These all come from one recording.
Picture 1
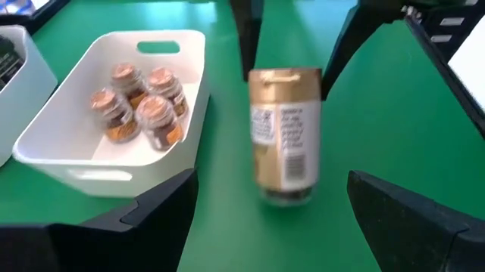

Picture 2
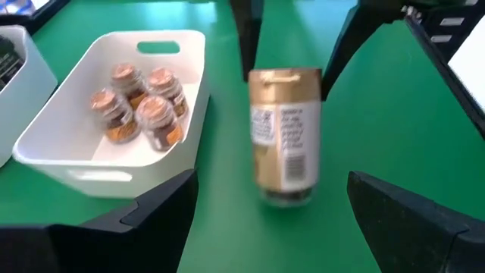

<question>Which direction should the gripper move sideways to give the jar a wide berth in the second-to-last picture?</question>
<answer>right</answer>
